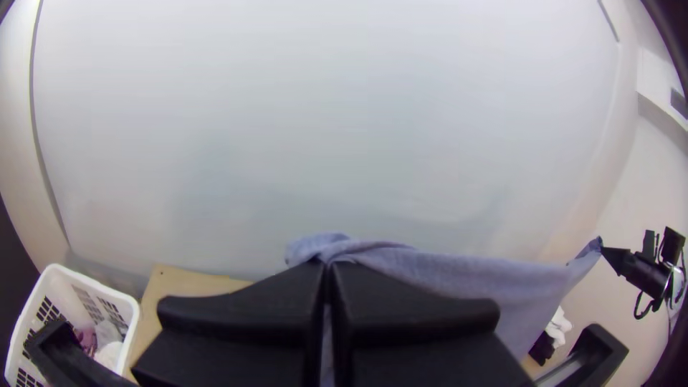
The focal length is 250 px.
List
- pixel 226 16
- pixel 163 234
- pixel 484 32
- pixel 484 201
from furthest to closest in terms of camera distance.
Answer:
pixel 484 201 → pixel 163 234 → pixel 484 32 → pixel 226 16

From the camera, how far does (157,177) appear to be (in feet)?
1.307

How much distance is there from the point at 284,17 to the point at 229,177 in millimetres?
287

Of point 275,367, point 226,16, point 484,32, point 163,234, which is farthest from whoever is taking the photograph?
point 163,234

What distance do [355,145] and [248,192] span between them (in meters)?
0.214

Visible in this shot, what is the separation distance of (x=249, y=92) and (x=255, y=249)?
0.329 m

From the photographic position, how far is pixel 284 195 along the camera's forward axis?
46.1cm

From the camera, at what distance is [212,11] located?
0.262 metres

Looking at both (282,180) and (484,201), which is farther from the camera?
(484,201)

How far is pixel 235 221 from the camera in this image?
0.476 meters

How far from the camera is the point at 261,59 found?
32.1cm

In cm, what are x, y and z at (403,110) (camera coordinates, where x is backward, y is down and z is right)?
(-39.9, -15.4, 13.5)

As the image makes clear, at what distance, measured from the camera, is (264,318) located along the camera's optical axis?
0.129 feet

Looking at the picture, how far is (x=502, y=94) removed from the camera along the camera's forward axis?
0.392 m

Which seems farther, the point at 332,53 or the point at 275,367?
the point at 332,53

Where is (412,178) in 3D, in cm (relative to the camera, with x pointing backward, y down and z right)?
(-47.9, -4.1, 17.3)

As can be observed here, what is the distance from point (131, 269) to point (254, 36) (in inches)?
25.45

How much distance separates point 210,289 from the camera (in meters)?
0.506

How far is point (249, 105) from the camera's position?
14.22 inches

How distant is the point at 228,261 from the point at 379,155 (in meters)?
0.404

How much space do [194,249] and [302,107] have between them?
391mm

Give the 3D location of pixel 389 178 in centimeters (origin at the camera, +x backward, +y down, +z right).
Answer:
(-47.4, -3.8, 12.3)
